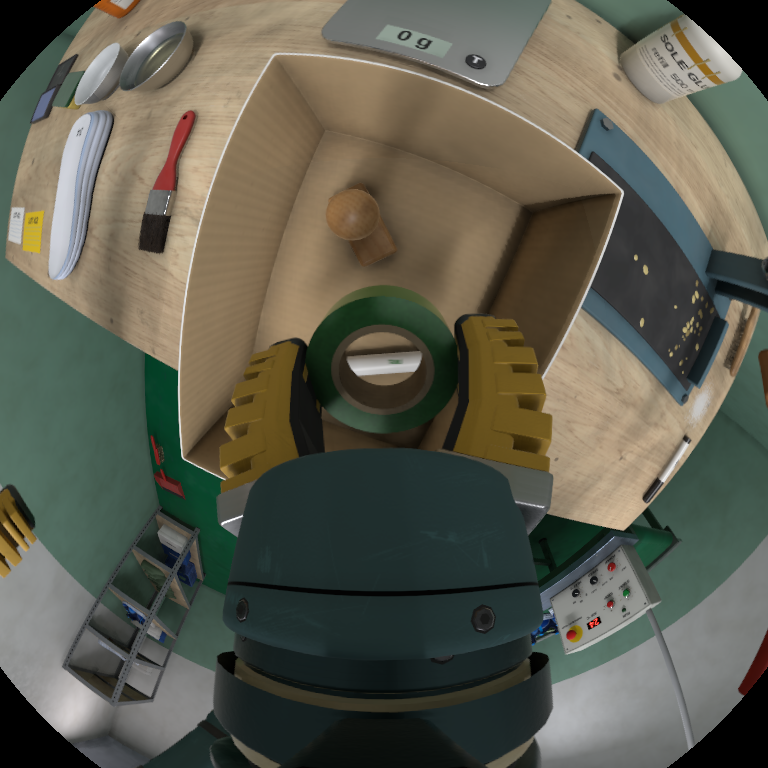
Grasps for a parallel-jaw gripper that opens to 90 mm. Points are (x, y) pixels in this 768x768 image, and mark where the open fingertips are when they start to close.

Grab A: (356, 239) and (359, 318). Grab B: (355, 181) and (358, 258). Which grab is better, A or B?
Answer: B

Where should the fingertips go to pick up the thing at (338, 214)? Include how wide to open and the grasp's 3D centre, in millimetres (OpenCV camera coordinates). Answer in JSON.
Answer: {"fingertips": [[328, 248], [387, 191]], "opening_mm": 53, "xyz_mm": [-17, -104, 161]}

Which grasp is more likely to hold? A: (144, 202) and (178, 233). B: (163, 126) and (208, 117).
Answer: A

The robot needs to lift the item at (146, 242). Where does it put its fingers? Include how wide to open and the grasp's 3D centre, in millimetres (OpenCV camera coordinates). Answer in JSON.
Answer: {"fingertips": [[148, 188], [185, 196]], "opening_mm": 63, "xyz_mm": [-219, -193, 183]}

